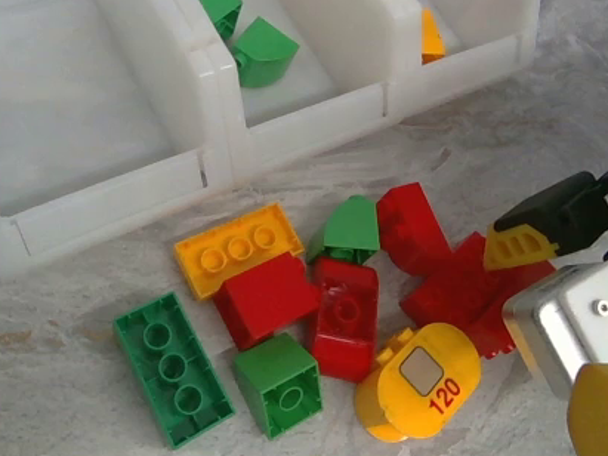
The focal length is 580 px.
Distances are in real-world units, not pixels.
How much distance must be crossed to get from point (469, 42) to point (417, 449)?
0.288 metres

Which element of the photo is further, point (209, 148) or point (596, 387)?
point (209, 148)

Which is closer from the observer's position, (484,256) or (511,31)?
(484,256)

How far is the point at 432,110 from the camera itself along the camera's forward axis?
0.403m

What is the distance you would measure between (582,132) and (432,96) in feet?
0.489

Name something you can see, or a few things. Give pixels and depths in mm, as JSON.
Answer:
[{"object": "square green brick", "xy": [280, 384], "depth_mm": 270}, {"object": "long green brick", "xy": [175, 367], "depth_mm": 272}, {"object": "orange-yellow brick", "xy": [235, 249], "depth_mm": 310}, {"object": "containers", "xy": [219, 110], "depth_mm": 276}]

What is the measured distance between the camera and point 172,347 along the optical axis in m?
0.275

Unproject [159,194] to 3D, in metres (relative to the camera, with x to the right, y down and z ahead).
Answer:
(-0.071, -0.016, 0.279)

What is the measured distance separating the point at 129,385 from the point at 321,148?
16.0cm

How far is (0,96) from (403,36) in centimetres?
22.9

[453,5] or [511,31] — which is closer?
[511,31]

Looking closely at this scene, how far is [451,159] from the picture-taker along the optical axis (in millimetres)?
391

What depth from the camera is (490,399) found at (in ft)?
1.092

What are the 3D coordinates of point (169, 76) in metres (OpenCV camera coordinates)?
(-0.070, -0.079, 0.292)

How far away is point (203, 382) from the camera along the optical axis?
0.894 feet

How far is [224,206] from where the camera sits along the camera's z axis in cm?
32.8

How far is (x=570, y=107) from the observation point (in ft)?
1.463

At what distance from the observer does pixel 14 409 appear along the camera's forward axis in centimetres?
25.9
